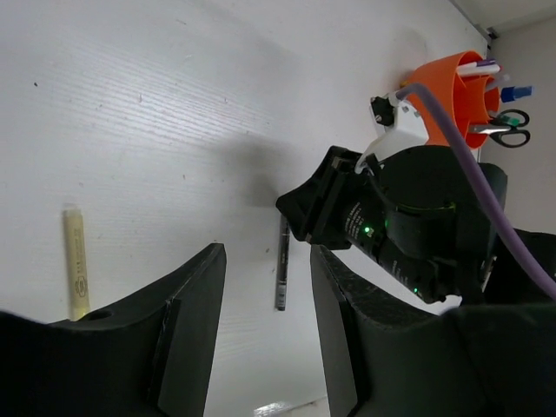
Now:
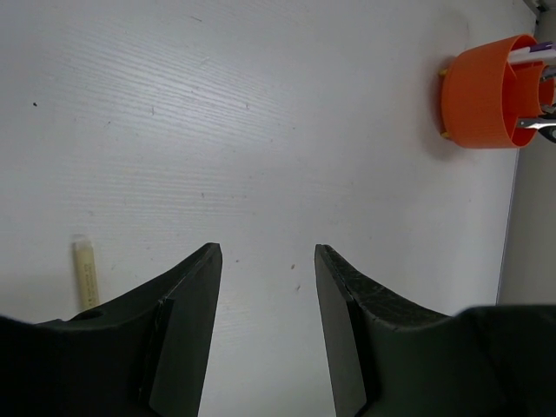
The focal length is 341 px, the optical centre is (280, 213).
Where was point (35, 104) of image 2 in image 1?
[35, 84]
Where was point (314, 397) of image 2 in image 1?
[289, 379]
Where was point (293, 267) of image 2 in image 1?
[267, 250]
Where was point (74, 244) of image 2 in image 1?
[65, 212]
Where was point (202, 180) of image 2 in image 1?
[184, 163]
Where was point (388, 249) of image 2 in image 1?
hidden
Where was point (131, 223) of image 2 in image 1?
[118, 197]
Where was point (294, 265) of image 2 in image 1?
[269, 249]
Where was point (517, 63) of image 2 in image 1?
[466, 76]
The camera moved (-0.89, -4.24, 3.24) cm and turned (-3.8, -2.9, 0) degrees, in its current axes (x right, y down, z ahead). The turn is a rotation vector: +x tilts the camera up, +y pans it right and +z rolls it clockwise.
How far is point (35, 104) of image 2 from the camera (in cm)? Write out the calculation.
Same point in image 1: (35, 84)
Lens distortion: small
Corrected for the turn = (35, 84) rotated by (3.8, 2.9, 0) degrees = (54, 62)
Disparity in y = 62 - 104 = -42 px
Pixels from centre = 62 - 213 = -151 px
Depth = (focal length * move down - pixels from centre * move ahead) / disparity = (341 * (-4.24) - (-151) * 3.24) / (-42) = (-1445.84 - (-489.24)) / (-42) = -956.6 / (-42) = 22.8 cm
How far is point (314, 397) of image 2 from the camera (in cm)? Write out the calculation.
Same point in image 1: (289, 379)
Lens distortion: small
Corrected for the turn = (289, 379) rotated by (3.8, 2.9, 0) degrees = (306, 352)
Disparity in y = 352 - 397 = -45 px
Pixels from centre = 352 - 213 = 139 px
Depth = (focal length * move down - pixels from centre * move ahead) / disparity = (341 * (-4.24) - 139 * 3.24) / (-45) = (-1445.84 - 450.36) / (-45) = -1896.2 / (-45) = 42.1 cm
